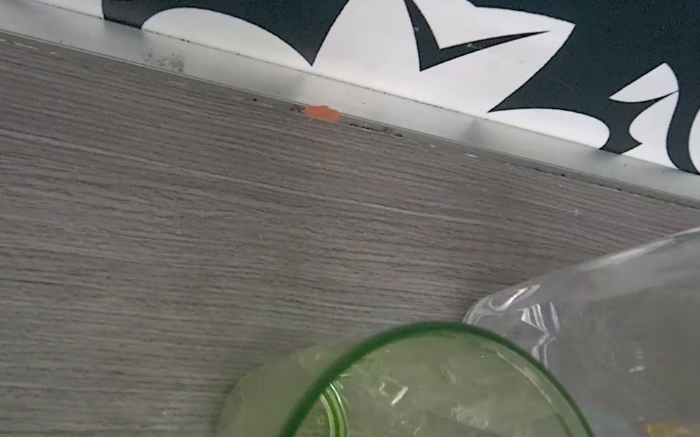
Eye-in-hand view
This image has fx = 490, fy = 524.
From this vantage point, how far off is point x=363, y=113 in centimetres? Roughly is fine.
29 cm

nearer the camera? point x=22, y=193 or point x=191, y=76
point x=22, y=193

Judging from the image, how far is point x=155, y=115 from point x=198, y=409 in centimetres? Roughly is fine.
13 cm

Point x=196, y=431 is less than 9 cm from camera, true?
nope

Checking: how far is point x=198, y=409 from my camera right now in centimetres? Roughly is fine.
21 cm

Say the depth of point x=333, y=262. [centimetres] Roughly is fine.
25 cm

